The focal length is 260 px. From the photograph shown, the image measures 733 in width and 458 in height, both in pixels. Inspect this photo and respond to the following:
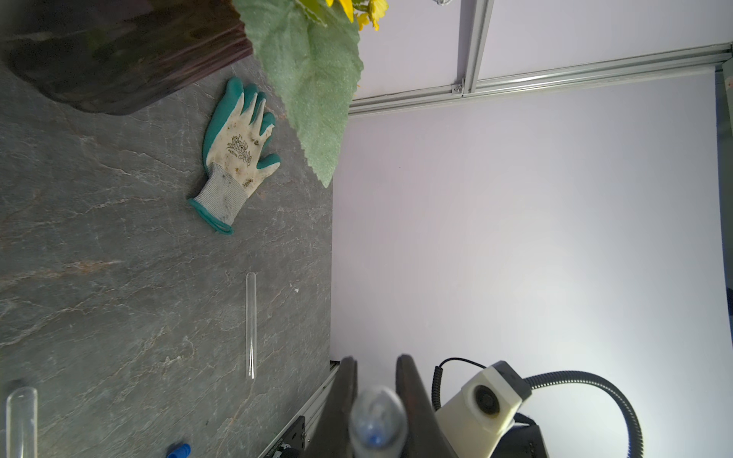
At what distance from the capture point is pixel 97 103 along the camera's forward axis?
0.198 m

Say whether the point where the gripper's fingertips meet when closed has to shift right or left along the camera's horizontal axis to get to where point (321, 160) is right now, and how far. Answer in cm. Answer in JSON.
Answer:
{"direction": "left", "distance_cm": 2.8}

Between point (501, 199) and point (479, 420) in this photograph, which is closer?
point (479, 420)

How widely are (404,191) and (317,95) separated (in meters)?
0.612

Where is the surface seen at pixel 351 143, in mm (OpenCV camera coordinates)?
(-53, -234, 780)

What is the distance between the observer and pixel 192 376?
0.304 metres

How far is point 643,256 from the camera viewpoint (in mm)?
609

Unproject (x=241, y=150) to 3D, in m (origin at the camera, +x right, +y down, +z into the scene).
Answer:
(-0.184, -0.102, 0.369)

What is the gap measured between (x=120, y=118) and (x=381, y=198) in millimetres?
578

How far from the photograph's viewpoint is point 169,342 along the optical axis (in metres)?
0.280

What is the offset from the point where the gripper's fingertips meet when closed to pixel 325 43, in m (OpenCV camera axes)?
(-0.023, -0.141, 0.041)

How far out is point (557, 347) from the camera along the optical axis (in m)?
0.641

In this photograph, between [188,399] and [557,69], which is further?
[557,69]

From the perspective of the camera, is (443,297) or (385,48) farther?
(443,297)

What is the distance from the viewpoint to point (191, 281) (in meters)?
0.307

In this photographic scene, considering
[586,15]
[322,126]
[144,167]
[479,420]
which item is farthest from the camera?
[586,15]

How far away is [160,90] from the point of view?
198 millimetres

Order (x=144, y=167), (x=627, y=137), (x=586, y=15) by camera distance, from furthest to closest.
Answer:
(x=627, y=137)
(x=586, y=15)
(x=144, y=167)

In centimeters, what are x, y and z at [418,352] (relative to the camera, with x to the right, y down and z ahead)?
(13.7, 32.8, 71.0)

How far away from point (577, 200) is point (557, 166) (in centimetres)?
9.2

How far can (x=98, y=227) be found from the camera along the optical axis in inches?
8.82

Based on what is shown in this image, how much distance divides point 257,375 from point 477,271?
55.4 cm

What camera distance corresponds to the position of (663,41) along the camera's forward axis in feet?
1.848

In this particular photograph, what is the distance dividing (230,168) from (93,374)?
23.9cm

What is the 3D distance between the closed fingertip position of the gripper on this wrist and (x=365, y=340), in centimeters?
69.4

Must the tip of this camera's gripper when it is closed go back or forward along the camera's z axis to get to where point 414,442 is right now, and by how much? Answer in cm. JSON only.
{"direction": "back", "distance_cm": 3.6}

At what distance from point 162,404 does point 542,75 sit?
934mm
